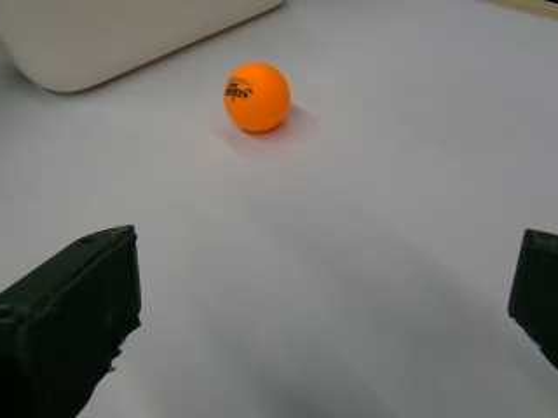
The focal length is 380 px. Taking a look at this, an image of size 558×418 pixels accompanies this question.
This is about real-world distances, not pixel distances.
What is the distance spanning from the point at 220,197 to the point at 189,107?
0.092 metres

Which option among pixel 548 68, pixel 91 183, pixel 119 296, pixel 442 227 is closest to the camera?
pixel 119 296

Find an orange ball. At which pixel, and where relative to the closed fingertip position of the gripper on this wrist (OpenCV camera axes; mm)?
(255, 96), offset (-24, -69, 100)

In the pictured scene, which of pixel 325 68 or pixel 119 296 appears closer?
pixel 119 296

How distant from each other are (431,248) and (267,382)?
0.093 meters

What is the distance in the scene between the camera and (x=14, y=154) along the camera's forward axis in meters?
0.242

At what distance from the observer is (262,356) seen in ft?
0.483

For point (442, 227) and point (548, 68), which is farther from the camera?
point (548, 68)

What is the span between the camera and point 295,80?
0.276 metres

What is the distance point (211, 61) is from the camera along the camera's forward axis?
0.994ft

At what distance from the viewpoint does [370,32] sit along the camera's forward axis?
0.319m

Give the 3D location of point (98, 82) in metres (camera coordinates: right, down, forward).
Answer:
(-0.133, -0.093, 0.281)

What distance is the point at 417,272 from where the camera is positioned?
0.540ft

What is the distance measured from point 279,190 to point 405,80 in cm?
13.5

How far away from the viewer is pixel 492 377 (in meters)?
0.134

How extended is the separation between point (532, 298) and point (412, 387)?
0.228 feet

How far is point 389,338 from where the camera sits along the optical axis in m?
0.147

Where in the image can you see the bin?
(115, 35)

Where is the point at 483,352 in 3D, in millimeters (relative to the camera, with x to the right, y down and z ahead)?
(77, 54, 140)
